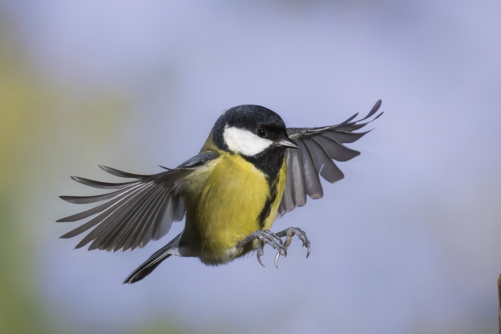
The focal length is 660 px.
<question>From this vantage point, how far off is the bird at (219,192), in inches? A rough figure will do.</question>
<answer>10</answer>
